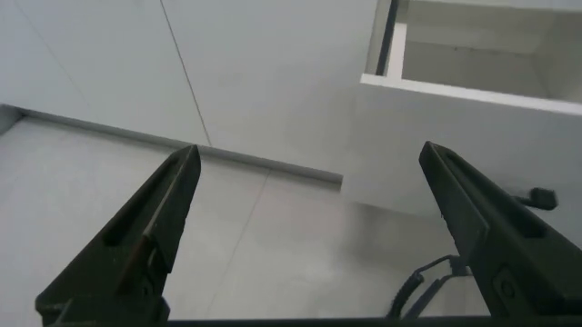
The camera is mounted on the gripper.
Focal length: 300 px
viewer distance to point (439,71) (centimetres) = 61.8
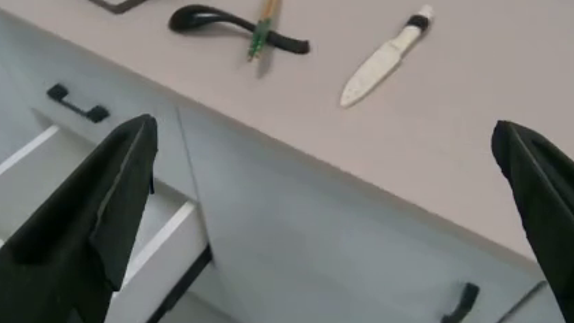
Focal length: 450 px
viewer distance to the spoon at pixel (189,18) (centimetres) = 49.4
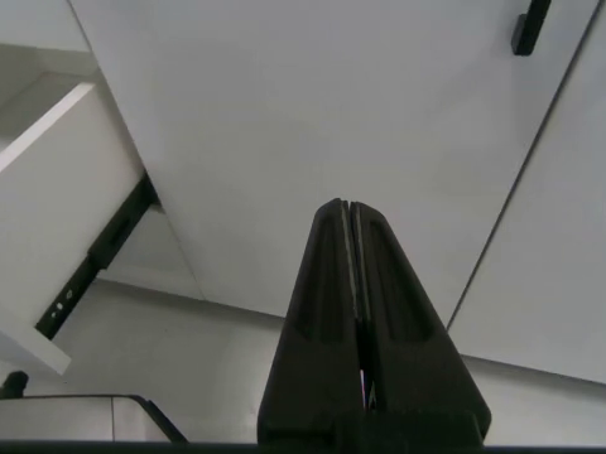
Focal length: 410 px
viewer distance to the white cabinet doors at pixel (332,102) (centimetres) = 36.0
